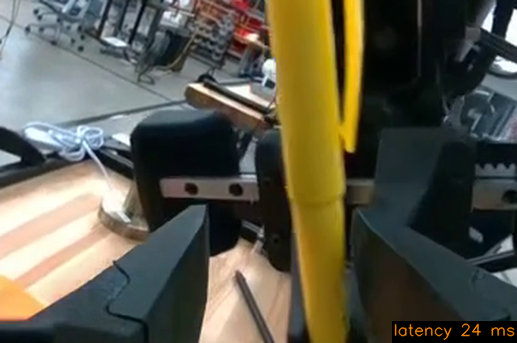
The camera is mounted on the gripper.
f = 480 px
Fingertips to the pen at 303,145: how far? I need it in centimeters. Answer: 2.3
